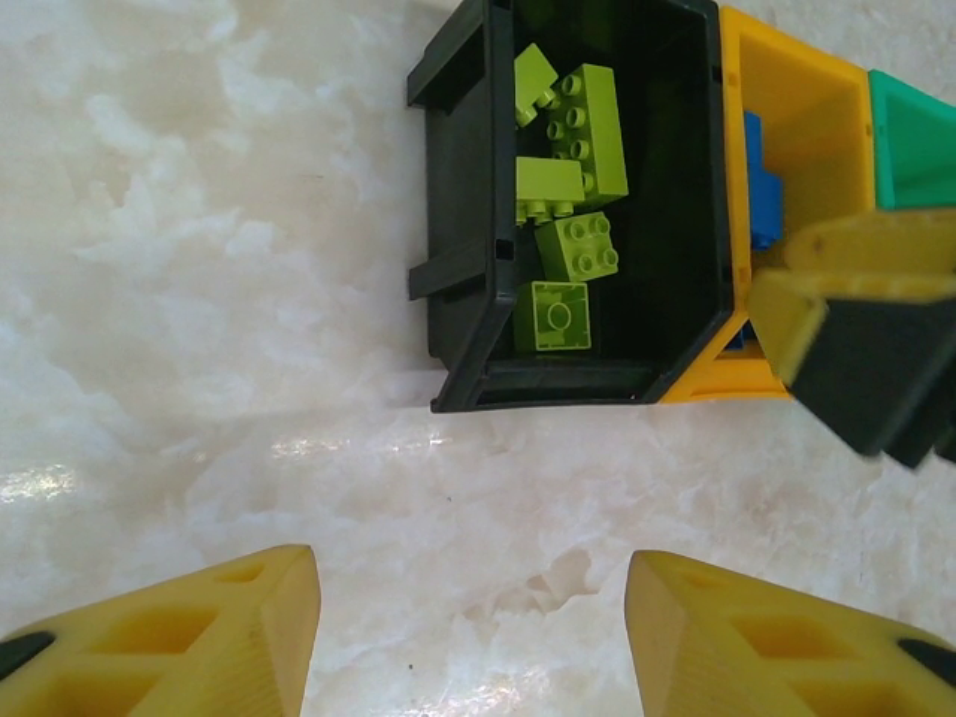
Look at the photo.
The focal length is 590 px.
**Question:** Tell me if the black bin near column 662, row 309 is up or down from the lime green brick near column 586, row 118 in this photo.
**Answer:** down

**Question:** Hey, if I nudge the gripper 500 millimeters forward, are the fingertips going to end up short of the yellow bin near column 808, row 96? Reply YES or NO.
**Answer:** NO

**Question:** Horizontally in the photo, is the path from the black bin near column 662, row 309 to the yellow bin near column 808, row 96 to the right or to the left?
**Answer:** right

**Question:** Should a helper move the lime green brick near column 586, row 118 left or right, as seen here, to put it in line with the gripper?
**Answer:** left

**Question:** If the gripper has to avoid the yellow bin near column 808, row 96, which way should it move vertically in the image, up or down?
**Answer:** down

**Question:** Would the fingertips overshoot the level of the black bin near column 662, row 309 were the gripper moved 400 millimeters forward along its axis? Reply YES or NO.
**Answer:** YES

